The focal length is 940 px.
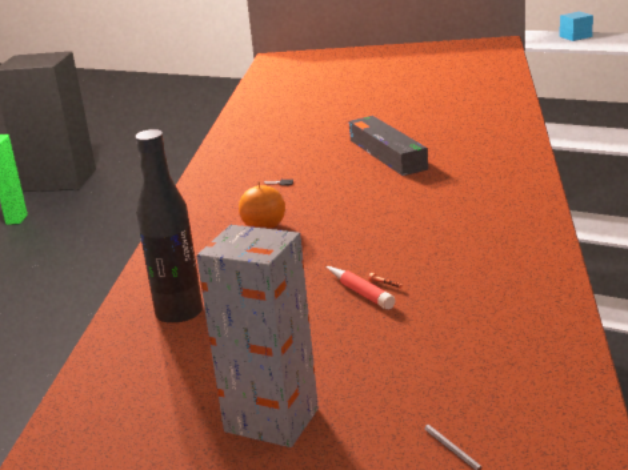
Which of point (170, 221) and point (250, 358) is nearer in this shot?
point (250, 358)

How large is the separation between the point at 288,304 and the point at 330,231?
464 mm

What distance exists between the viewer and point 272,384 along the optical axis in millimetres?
868

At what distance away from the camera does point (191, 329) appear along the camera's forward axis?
1103 millimetres

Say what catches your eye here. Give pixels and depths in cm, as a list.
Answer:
- bottle (166, 236): 106.9 cm
- box (388, 145): 147.9 cm
- marker (364, 288): 112.8 cm

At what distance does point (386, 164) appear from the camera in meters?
1.505

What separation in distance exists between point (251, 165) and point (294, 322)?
72.2cm

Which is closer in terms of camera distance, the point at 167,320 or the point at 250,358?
the point at 250,358

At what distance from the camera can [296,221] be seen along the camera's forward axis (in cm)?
134.7

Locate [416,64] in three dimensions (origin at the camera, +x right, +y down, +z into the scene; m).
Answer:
(0.215, -0.359, 1.991)

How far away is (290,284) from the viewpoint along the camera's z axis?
2.792 feet

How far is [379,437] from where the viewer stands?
90.0 cm

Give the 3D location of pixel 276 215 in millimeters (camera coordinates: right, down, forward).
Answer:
(-52, -28, 1302)

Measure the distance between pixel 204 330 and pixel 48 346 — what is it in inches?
67.75

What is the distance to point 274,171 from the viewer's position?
1528 millimetres

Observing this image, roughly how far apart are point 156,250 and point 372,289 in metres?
0.259

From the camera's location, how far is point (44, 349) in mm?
2669

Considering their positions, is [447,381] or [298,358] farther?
[447,381]
